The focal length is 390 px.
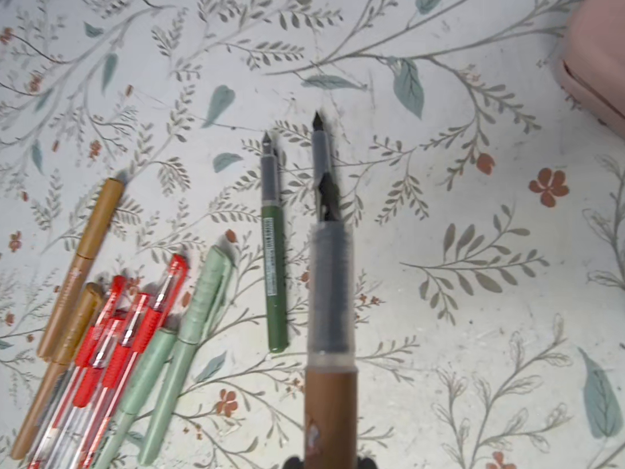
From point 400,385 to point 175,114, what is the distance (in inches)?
9.07

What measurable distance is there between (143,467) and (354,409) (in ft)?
0.789

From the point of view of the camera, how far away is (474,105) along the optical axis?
0.661 ft

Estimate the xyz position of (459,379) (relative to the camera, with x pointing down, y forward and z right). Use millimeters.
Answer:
(67, 181, 72)

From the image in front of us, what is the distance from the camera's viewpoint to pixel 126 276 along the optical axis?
284 millimetres

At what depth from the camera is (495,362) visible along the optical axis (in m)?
0.175

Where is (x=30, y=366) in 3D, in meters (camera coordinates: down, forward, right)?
(0.098, 0.311, -0.221)

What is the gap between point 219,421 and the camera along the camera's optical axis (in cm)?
23.3

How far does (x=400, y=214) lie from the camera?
0.682 ft

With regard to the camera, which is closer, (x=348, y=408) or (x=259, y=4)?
(x=348, y=408)

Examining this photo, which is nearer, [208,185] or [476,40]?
[476,40]

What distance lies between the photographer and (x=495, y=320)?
0.587ft

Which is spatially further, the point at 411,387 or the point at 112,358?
the point at 112,358

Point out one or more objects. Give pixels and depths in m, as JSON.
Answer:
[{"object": "dark green pen", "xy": [276, 258], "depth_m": 0.225}, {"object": "uncapped golden-brown pen", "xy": [330, 401], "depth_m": 0.073}]

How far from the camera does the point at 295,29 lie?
258 millimetres

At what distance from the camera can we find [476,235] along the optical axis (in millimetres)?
189

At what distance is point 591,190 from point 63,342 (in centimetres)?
33.9

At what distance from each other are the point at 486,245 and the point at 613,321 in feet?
0.202
